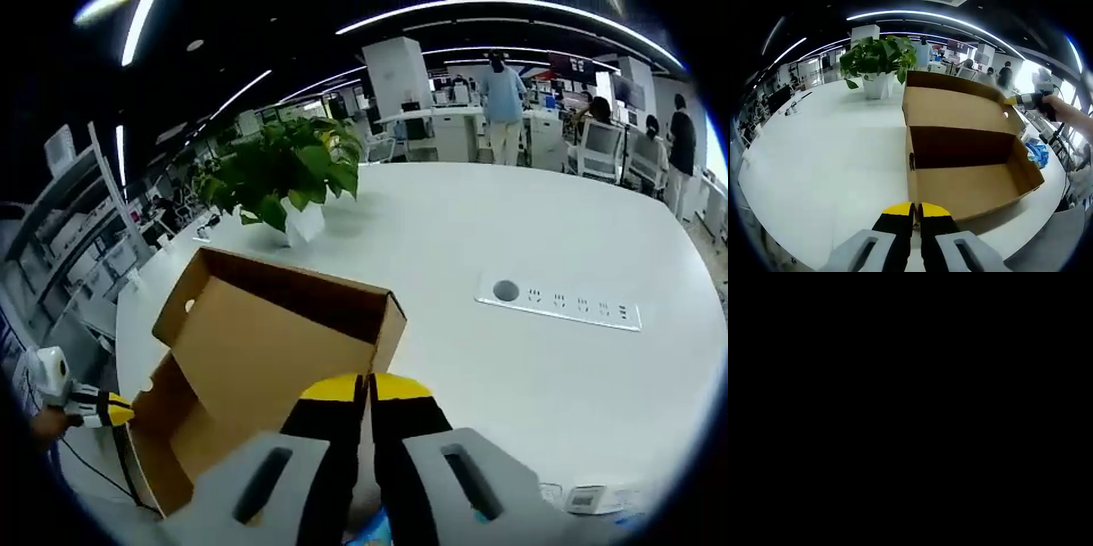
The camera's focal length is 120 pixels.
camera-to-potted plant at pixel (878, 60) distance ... 313 mm.
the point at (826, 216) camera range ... 146 mm.
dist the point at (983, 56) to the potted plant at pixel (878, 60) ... 3790 mm.
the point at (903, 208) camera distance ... 93 mm.
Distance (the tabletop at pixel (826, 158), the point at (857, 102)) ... 313 mm.
